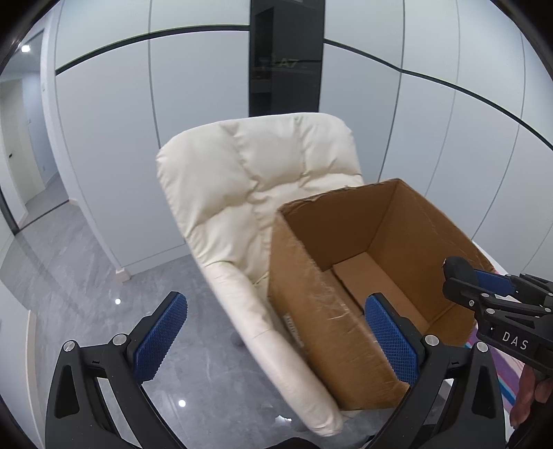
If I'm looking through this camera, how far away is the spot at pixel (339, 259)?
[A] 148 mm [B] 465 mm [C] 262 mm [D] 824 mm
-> B
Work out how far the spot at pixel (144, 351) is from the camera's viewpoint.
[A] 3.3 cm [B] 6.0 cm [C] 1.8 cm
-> B
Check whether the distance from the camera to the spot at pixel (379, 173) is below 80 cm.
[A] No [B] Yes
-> A
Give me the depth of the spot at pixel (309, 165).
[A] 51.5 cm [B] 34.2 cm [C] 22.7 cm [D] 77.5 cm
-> A
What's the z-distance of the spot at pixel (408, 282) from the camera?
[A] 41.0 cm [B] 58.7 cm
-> A
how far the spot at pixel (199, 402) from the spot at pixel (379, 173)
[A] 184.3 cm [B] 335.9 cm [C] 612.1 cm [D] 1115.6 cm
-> A
